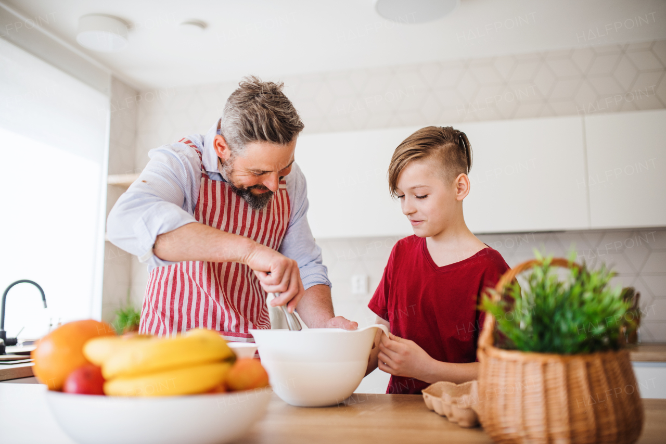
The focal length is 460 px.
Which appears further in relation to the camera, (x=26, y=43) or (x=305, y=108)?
(x=305, y=108)

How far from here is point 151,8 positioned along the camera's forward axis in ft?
7.47

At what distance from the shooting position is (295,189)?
1.42m

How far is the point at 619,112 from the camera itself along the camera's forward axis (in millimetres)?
2525

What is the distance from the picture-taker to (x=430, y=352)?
3.92 ft

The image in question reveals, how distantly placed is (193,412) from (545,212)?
7.24 feet

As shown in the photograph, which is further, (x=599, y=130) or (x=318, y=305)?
(x=599, y=130)

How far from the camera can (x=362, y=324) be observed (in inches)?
107

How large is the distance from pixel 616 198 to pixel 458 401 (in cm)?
205

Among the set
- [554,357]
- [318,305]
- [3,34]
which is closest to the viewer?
[554,357]

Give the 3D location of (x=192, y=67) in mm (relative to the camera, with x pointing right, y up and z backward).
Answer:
(-888, 979, -2918)

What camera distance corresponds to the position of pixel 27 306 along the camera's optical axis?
7.66 feet

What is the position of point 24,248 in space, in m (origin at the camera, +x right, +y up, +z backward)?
(-1.55, -0.13, -2.32)

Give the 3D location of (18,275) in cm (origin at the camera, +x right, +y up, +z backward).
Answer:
(-155, -26, -227)

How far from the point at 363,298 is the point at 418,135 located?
63.9 inches

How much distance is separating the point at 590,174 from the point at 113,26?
2.52 metres

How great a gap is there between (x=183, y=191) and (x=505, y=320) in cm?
88

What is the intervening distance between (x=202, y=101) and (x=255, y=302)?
219 cm

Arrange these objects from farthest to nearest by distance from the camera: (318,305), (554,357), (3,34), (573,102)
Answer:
(573,102) → (3,34) → (318,305) → (554,357)

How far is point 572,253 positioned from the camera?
50 cm

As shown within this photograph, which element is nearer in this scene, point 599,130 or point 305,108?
point 599,130

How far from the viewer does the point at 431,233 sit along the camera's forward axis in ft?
4.15

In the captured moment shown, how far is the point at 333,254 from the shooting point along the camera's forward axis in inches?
111
